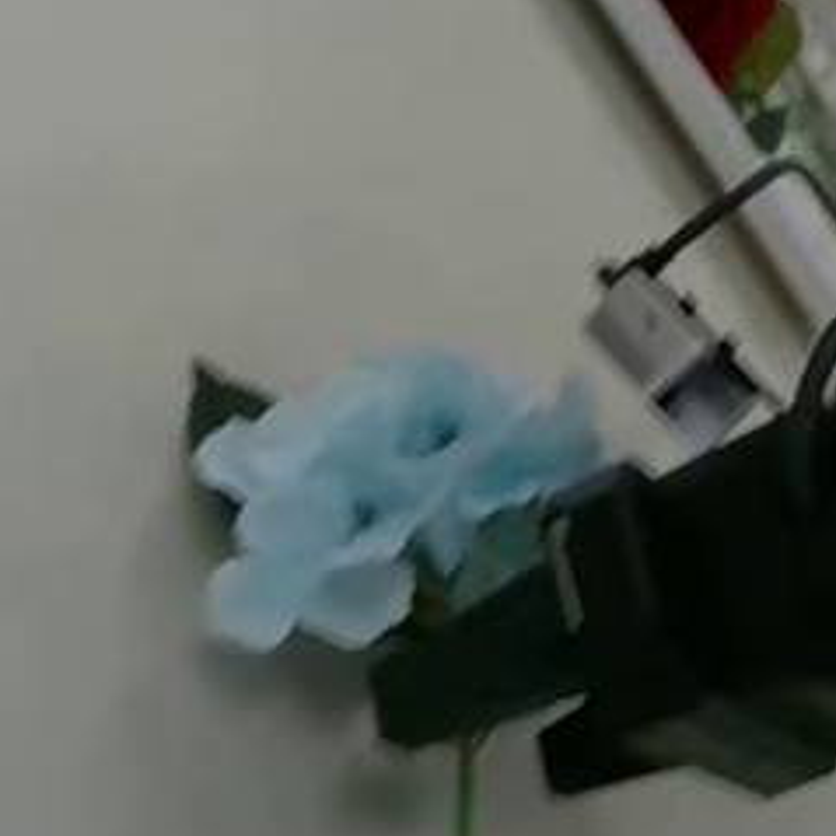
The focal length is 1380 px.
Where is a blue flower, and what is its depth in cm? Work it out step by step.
Pixel: (376, 491)
Edges: (340, 375), (430, 591)
Apparent size = √((430 - 340)² + (591 - 375)²) = 234 px
True size ≈ 6.5 cm
Distance = focal length · true size / apparent size = 1380 · 6.5 / 234 = 38.3 cm
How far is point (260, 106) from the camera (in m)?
0.494
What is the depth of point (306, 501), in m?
0.362
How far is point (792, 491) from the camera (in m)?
0.304
